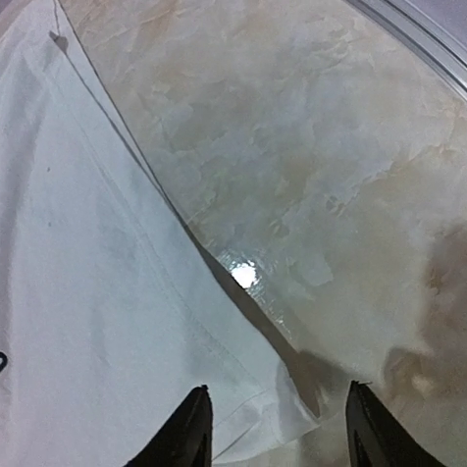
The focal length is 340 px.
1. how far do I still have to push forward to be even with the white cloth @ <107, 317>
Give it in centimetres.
Roughly 7.1 cm
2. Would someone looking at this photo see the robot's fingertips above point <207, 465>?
Yes
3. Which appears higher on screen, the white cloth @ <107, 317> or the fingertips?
The white cloth @ <107, 317>
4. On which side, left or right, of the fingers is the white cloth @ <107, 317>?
Left
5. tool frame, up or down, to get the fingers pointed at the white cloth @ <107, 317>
Down
